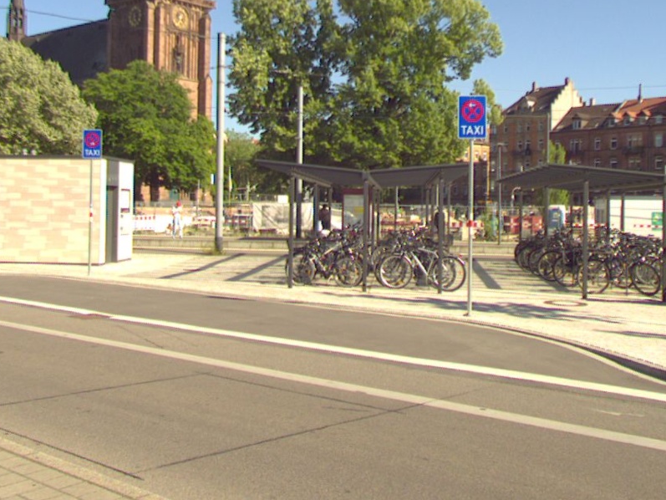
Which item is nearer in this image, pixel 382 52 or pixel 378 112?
pixel 382 52

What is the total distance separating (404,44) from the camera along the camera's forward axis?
6177 cm

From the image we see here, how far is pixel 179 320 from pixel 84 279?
6959 mm

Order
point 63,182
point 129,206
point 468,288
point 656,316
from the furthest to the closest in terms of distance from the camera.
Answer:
point 129,206 > point 63,182 > point 468,288 > point 656,316

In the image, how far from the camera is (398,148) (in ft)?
187

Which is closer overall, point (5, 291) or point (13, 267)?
point (5, 291)

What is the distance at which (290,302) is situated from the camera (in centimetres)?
1404

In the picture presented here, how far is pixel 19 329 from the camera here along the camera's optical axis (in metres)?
10.8

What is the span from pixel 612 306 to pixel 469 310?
342cm

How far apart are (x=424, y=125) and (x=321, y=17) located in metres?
13.5

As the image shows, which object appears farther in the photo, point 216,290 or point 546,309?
point 216,290

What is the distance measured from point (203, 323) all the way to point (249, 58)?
51729 millimetres

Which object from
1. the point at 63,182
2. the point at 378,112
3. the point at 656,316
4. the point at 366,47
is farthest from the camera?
the point at 378,112

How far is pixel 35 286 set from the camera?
667 inches

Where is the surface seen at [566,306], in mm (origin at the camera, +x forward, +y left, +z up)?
(15429, -4237, -986)

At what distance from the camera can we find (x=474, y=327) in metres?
11.3

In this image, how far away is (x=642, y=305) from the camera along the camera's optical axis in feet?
51.9

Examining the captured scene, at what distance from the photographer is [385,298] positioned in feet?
51.9

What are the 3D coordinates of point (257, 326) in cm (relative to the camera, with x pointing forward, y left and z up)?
(1159, 104, -101)

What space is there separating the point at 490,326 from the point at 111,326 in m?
5.17

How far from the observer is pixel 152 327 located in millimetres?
11377

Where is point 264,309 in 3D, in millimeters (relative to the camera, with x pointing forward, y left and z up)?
(13405, 1102, -913)

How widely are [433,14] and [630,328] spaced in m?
51.8
